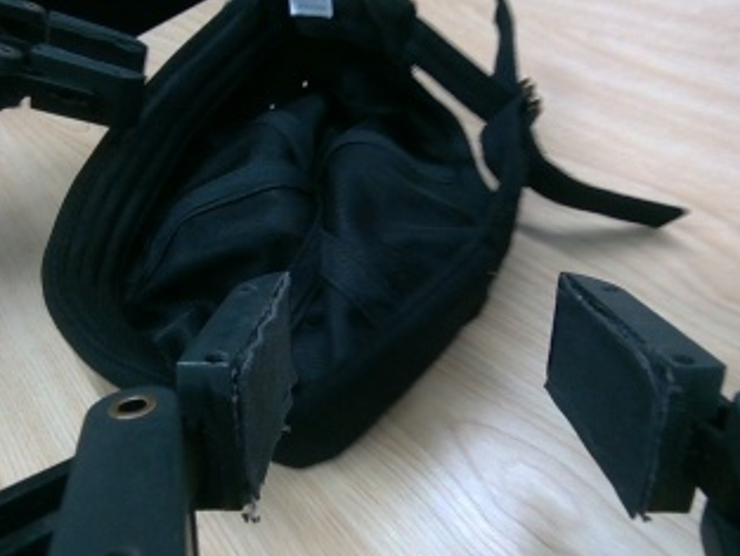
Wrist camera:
1. what depth is the surface at (x=362, y=322) at
Report lengths in cm.
17.2
2. What is the distance between the camera and the surface at (x=679, y=278)? Report lengths in cm.
17.9
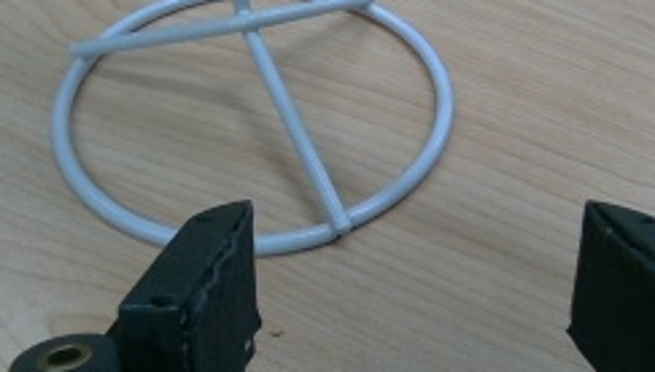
3. what depth is the surface at (x=591, y=9) at
Report lengths in cm.
24.9
4. What is the distance between the camera and the surface at (x=200, y=319)? Report lengths in cm.
7.1
